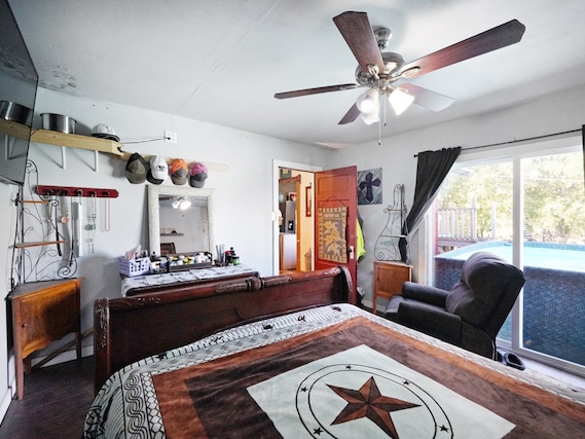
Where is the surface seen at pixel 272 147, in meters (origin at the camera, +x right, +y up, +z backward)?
(-0.28, 1.02, -3.75)

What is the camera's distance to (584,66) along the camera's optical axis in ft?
6.59

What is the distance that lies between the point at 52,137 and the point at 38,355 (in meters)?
1.87

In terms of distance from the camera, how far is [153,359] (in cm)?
126

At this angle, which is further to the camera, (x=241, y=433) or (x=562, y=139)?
(x=562, y=139)

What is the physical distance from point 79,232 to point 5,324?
82 centimetres

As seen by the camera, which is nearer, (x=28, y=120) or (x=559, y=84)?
(x=28, y=120)

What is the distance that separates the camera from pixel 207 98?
247 cm

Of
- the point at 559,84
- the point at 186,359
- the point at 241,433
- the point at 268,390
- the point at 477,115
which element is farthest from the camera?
the point at 477,115

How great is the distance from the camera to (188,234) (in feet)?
9.65

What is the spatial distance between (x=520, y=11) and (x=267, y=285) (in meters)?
2.11

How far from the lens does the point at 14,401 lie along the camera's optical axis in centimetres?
183

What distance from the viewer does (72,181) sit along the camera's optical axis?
2.37 m

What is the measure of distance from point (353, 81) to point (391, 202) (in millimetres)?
1980

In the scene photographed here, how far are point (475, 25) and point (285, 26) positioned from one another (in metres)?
1.10

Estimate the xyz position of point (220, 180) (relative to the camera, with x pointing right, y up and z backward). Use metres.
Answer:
(-0.89, 0.48, -3.24)

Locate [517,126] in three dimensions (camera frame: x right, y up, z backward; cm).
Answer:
(223, 92, -270)

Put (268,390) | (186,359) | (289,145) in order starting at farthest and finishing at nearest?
(289,145) > (186,359) > (268,390)

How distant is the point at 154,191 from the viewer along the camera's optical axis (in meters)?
2.73

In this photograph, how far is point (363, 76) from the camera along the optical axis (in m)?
1.61

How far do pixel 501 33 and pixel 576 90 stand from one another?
6.60 feet

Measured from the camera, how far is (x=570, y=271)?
2.54 metres

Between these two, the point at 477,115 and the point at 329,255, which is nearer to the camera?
the point at 477,115
